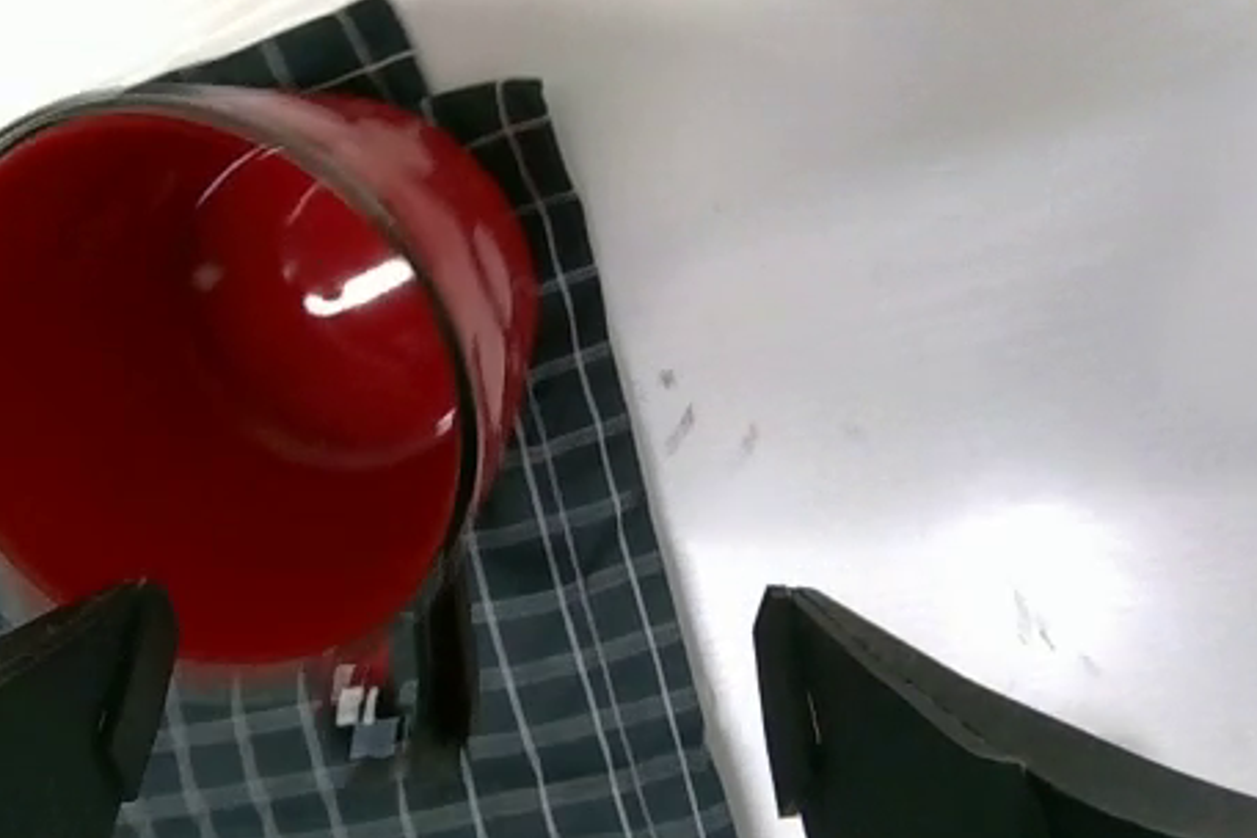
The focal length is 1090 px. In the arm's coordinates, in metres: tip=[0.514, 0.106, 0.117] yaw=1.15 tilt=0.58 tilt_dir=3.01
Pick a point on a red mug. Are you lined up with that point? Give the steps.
Red mug: pixel (210, 334)
Going straight down, the gripper lands at: (553, 435)
Error right in the picture ≈ -0.073 m
Error up in the picture ≈ 0.021 m
Picture right, in the arm's axes = (cos(yaw), sin(yaw)) = (cos(1.15), sin(1.15)) = (0.408, 0.913)
Picture up, in the arm's axes = (-sin(yaw), cos(yaw)) = (-0.913, 0.408)
Move = error right · picture right + error up · picture up = -0.073 · (0.408, 0.913) + 0.021 · (-0.913, 0.408) = (-0.049, -0.058) m
New position = tip + move = (0.514, 0.106) + (-0.049, -0.058) = (0.465, 0.048) m
Distance to move = √((-0.049)² + (-0.058)²) = 0.076 m
Lined up (within 0.02 m)? 0.076 ≥ 0.02, so no
